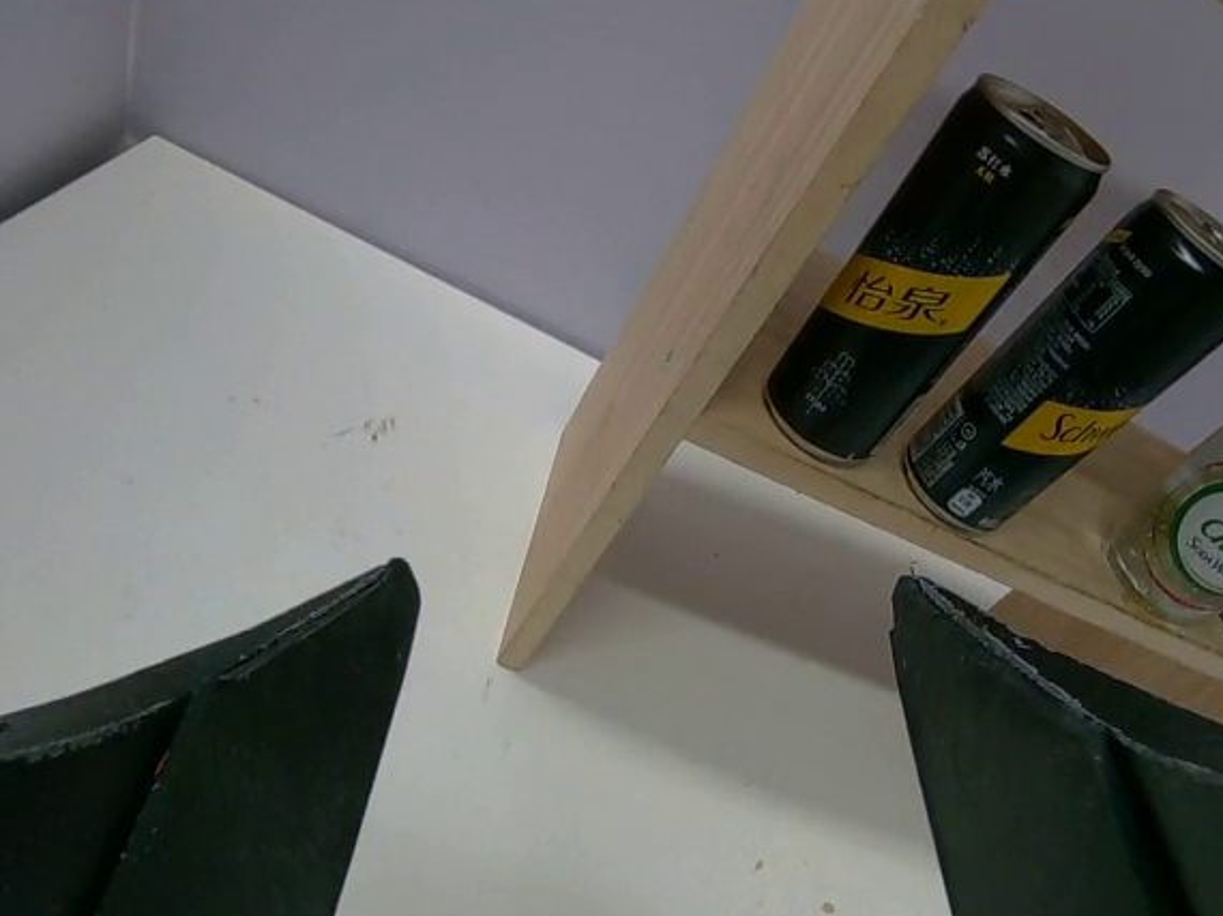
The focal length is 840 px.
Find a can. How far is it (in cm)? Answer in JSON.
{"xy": [1009, 168], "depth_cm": 26.1}
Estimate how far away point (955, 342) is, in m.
0.306
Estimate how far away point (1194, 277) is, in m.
0.278
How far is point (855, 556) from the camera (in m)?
0.672
